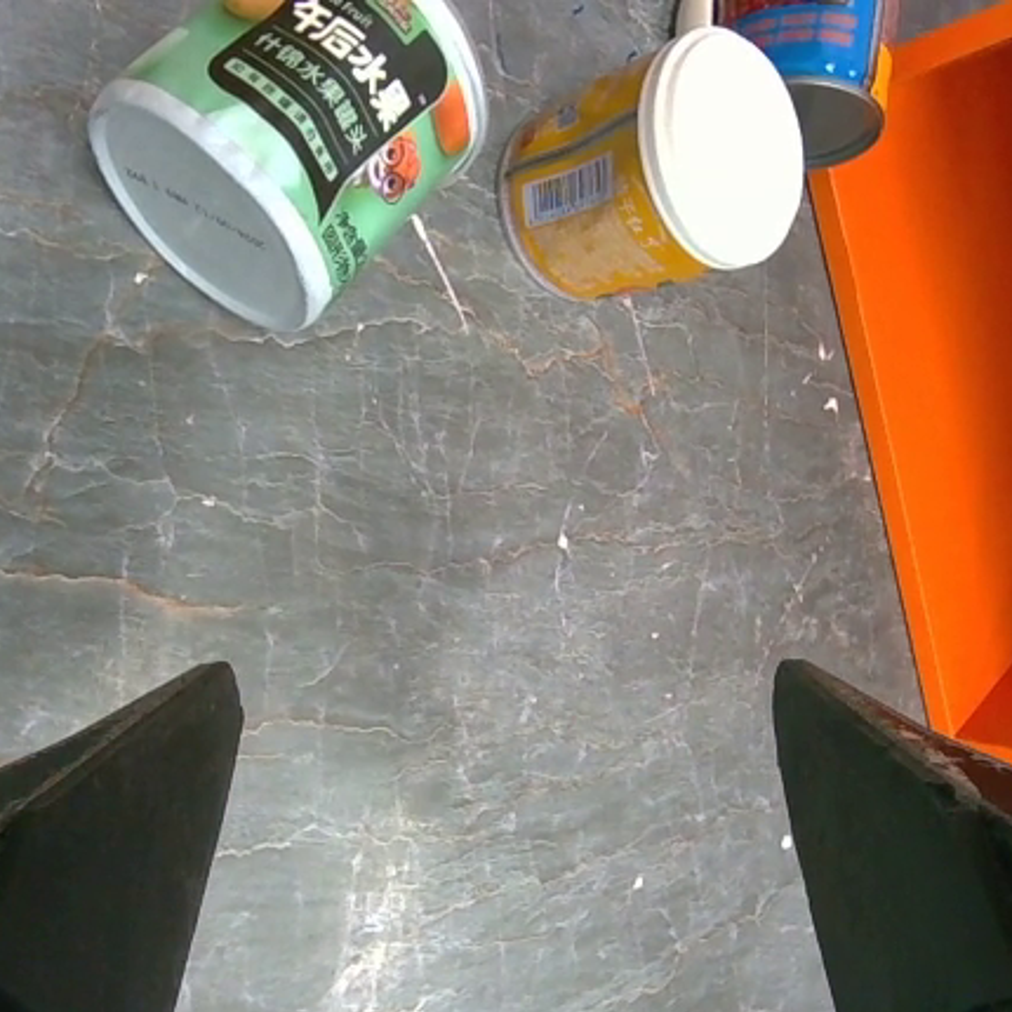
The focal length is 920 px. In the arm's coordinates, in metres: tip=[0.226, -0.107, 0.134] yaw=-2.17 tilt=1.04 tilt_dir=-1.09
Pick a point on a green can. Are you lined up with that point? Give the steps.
Green can: pixel (283, 130)
Spot straight below the gripper: (209, 632)
Offset right in the picture ≈ -0.009 m, after correcting for the viewing angle (in raw pixels, the point is right of the landing spot)
Offset up in the picture ≈ 0.108 m
Picture right, in the arm's axes = (cos(yaw), sin(yaw)) = (cos(-2.17), sin(-2.17)) = (-0.564, -0.826)
Picture up, in the arm's axes = (-sin(yaw), cos(yaw)) = (0.826, -0.564)
Move = offset right * picture right + offset up * picture up = -0.009 * (-0.564, -0.826) + 0.108 * (0.826, -0.564) = (0.094, -0.053) m
New position = tip + move = (0.226, -0.107) + (0.094, -0.053) = (0.320, -0.160) m
Distance to move = sqrt(0.094^2 + (-0.053)^2) = 0.108 m
Lined up (within 0.02 m)? 0.108 >= 0.02, so no
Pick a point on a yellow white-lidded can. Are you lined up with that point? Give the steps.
Yellow white-lidded can: pixel (660, 177)
Spot straight below the gripper: (209, 632)
Offset right in the picture ≈ 0.098 m
Offset up in the picture ≈ 0.124 m
Picture right, in the arm's axes = (cos(yaw), sin(yaw)) = (cos(-2.17), sin(-2.17)) = (-0.564, -0.826)
Picture up, in the arm's axes = (-sin(yaw), cos(yaw)) = (0.826, -0.564)
Move = offset right * picture right + offset up * picture up = 0.098 * (-0.564, -0.826) + 0.124 * (0.826, -0.564) = (0.047, -0.151) m
New position = tip + move = (0.226, -0.107) + (0.047, -0.151) = (0.273, -0.258) m
Distance to move = sqrt(0.047^2 + (-0.151)^2) = 0.158 m
Lined up (within 0.02 m)? 0.158 >= 0.02, so no
